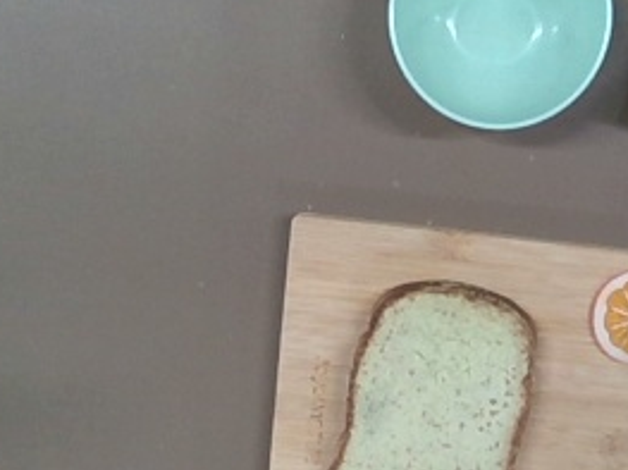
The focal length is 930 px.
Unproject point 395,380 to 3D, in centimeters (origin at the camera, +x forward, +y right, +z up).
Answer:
(56.2, 5.0, -8.9)

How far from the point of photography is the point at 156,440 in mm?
602

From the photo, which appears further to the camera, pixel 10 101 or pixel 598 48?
pixel 10 101

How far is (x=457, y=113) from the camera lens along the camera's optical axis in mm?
506

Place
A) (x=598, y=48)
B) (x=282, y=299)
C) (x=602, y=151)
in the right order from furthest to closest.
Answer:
(x=282, y=299) → (x=602, y=151) → (x=598, y=48)

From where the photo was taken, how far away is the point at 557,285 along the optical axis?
0.543 m

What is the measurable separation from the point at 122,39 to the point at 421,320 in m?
0.244

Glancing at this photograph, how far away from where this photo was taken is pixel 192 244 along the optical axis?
1.907ft

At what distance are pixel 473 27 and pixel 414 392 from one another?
221 mm

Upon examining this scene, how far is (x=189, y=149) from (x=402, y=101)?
0.131m

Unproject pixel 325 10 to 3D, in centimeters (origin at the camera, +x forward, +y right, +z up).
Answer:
(55.2, 0.8, 13.2)

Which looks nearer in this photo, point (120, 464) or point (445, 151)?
point (445, 151)

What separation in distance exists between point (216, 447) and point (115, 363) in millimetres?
82

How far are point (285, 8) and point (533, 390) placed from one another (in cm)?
27.4

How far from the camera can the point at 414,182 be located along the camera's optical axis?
0.559m

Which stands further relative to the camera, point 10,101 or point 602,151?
point 10,101

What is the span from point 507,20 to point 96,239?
281 mm

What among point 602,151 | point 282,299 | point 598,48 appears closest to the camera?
point 598,48

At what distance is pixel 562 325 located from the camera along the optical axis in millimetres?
546

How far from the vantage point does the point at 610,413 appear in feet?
1.803

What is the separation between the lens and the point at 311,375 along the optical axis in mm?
570

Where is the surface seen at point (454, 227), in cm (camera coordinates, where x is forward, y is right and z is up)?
(56.0, 8.6, 0.4)

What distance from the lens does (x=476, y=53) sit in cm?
53.1
